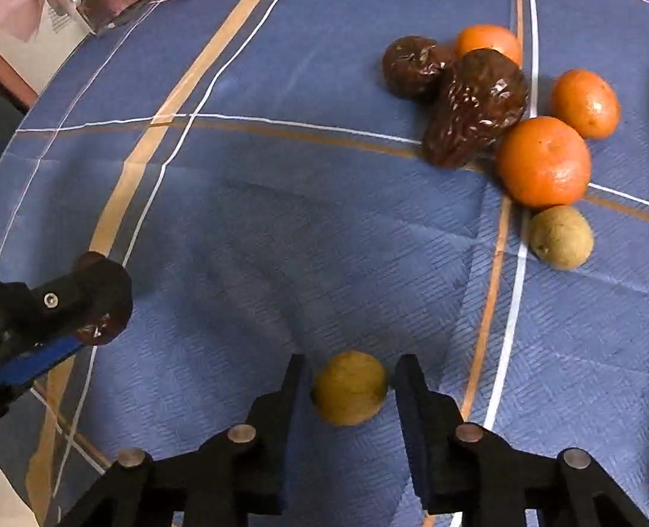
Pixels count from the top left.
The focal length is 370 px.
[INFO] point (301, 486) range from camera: 0.12 meters
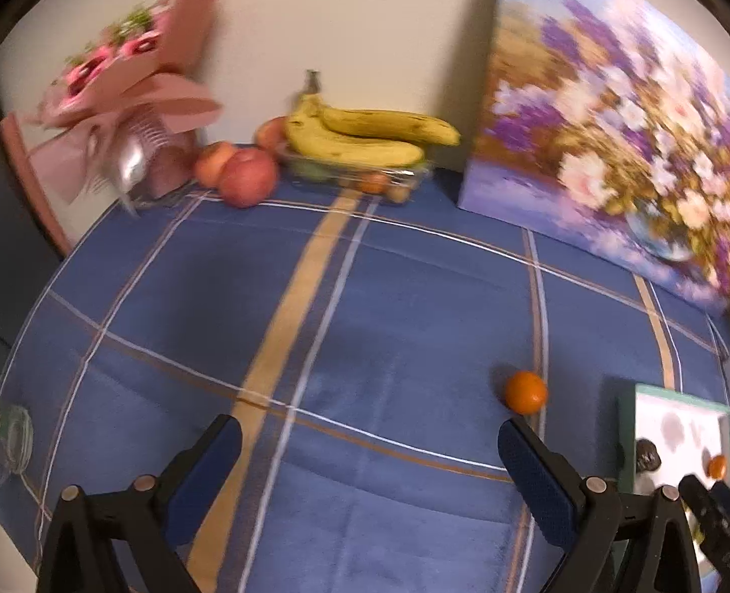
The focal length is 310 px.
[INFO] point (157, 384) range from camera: 0.22 meters
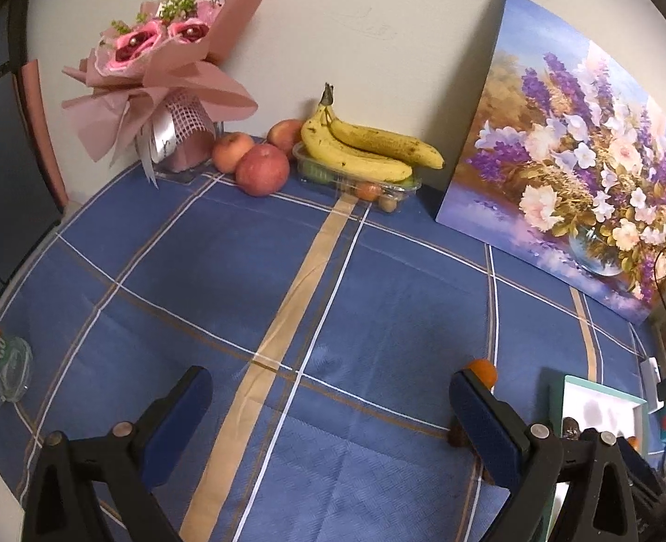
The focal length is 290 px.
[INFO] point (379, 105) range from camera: 0.40 meters
